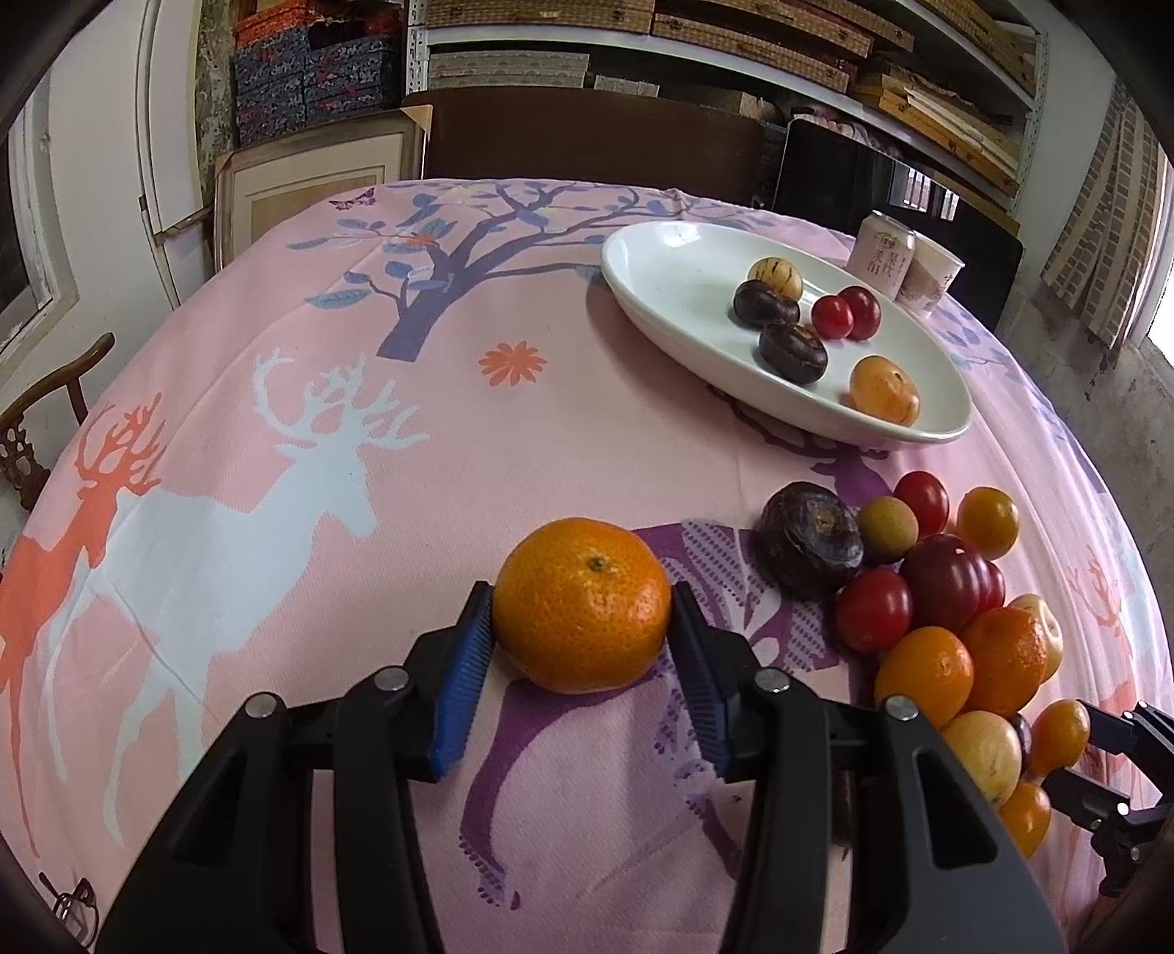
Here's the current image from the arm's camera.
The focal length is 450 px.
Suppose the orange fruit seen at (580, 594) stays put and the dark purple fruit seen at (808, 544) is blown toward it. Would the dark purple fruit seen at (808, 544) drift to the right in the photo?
No.
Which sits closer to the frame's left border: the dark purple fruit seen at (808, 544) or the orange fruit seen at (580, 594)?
The orange fruit.
